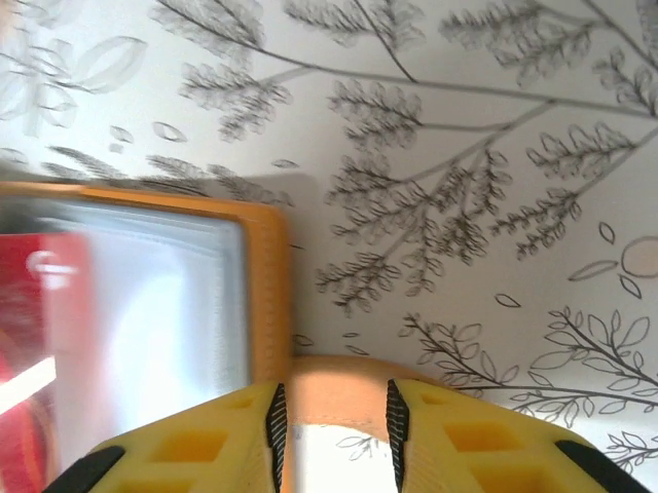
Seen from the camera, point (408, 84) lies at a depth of 0.08m.
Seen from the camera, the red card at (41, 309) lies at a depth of 0.10m.
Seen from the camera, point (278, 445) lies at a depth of 0.09m.
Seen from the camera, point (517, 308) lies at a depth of 0.09m.
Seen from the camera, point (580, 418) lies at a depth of 0.09m.
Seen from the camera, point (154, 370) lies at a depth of 0.11m.
